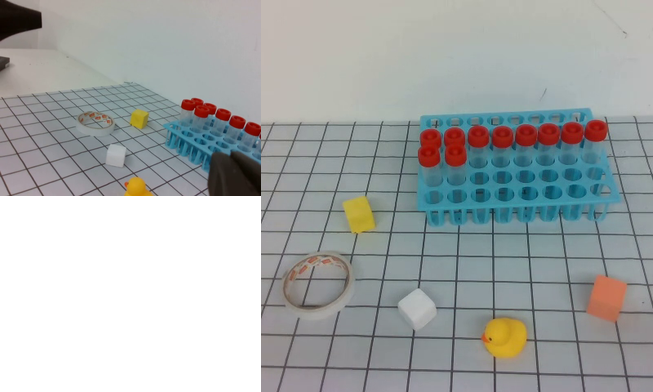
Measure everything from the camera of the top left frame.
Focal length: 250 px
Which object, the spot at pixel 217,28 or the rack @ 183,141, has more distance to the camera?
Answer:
It's the spot at pixel 217,28.
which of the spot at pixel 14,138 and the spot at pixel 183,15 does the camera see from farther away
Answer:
That would be the spot at pixel 183,15.
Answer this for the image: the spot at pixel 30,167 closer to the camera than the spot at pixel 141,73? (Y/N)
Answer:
Y
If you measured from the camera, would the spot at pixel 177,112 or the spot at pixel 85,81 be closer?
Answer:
The closer one is the spot at pixel 177,112.
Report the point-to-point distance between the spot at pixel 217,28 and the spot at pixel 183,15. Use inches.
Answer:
Best guess: 4.9 in.
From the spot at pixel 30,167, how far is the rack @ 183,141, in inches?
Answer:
My estimate is 12.1 in.
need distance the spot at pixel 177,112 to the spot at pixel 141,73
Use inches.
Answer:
Around 9.8 in, point to point.
